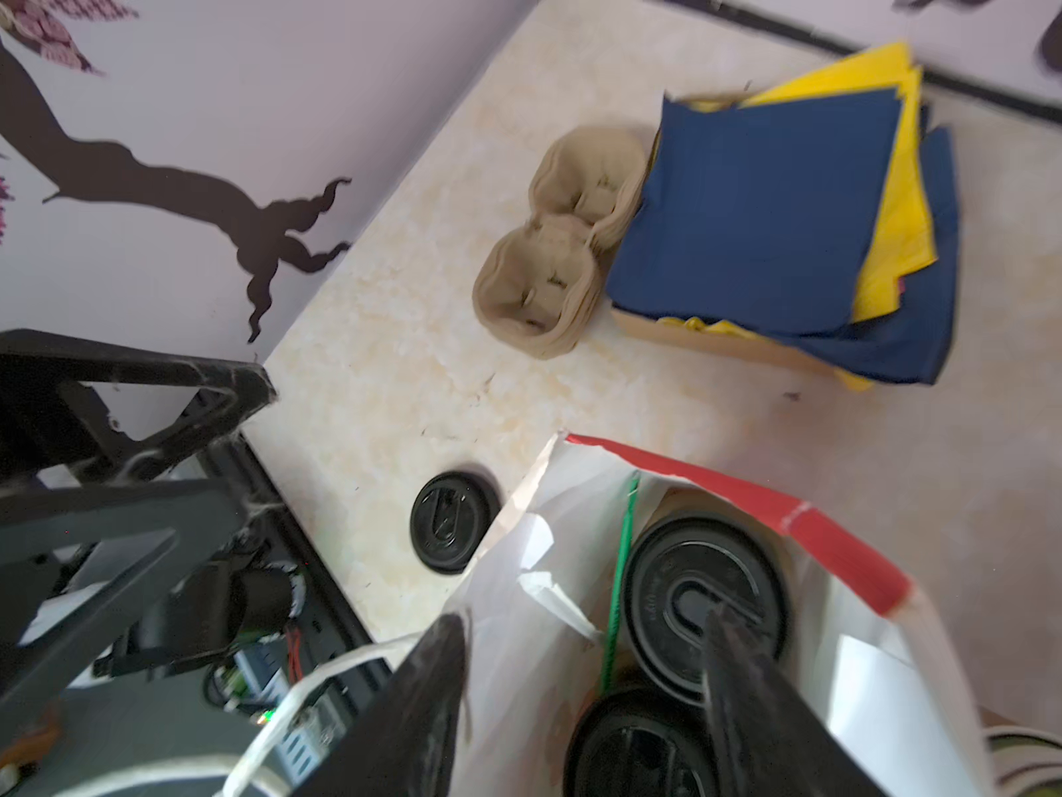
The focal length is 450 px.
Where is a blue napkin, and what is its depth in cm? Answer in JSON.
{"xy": [753, 228], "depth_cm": 37.7}
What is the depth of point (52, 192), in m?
0.420
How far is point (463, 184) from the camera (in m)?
0.554
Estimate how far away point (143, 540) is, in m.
0.120
